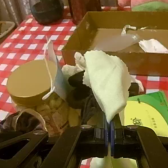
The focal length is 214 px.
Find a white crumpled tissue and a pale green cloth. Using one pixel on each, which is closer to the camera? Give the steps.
White crumpled tissue: at (153, 45), depth ≈ 52.9 cm
Pale green cloth: at (107, 85), depth ≈ 14.5 cm
Comparison: 14.5 < 52.9
Closer: pale green cloth
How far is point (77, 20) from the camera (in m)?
0.719
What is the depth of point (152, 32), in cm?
62.2
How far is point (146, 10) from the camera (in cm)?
61.2
